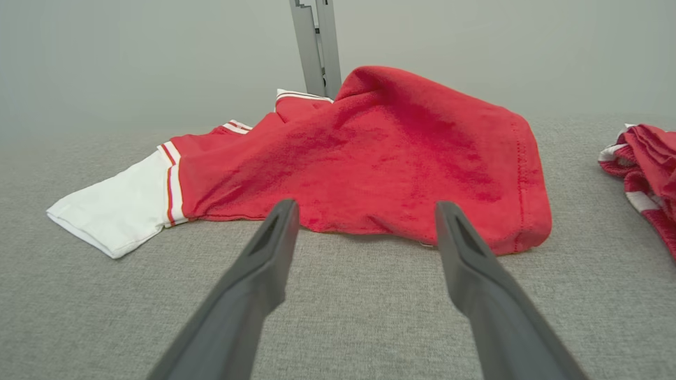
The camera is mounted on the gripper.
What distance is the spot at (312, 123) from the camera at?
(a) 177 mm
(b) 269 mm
(b) 269 mm

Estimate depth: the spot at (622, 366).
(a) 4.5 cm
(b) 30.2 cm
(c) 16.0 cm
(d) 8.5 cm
(c) 16.0 cm

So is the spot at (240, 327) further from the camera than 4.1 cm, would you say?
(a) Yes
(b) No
(a) Yes

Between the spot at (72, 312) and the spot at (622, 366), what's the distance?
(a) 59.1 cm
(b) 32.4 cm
(b) 32.4 cm

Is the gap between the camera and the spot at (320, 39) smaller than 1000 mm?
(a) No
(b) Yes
(b) Yes

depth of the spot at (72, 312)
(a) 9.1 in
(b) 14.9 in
(a) 9.1 in

